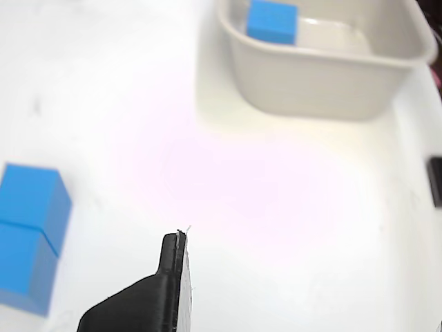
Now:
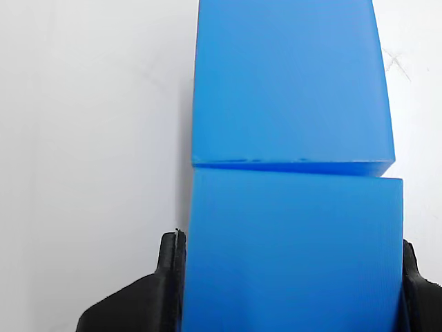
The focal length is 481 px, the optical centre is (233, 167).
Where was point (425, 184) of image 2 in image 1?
[90, 251]
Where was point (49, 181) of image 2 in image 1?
out of view
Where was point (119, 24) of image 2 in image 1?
[0, 170]
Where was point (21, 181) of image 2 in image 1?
out of view
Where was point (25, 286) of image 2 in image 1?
out of view
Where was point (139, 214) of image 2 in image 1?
out of view
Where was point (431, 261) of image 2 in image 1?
[86, 283]
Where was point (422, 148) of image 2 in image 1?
[94, 237]
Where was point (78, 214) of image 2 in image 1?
out of view
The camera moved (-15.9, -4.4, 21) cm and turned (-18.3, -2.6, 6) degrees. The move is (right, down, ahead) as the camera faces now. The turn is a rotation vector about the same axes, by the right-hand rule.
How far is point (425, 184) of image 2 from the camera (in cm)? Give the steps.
Match in image 1: (90, 251)
Lens distortion: too large to triangulate
Estimated depth ≈ 15.0 cm
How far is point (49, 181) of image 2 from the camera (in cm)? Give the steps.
Match in image 1: out of view, so can't triangulate
Estimated depth ≈ 15.7 cm
